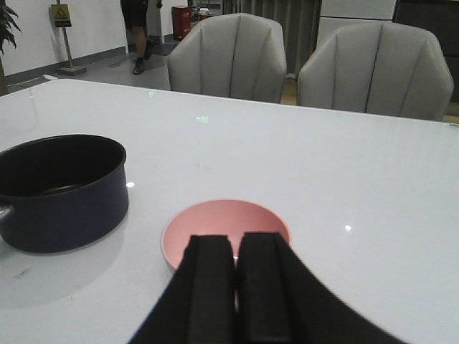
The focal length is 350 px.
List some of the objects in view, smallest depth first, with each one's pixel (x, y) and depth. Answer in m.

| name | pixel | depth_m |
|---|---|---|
| black pot | [58, 193] | 0.388 |
| pink bowl | [231, 218] | 0.431 |
| gray chair | [390, 69] | 1.228 |
| gray chair | [239, 56] | 1.434 |

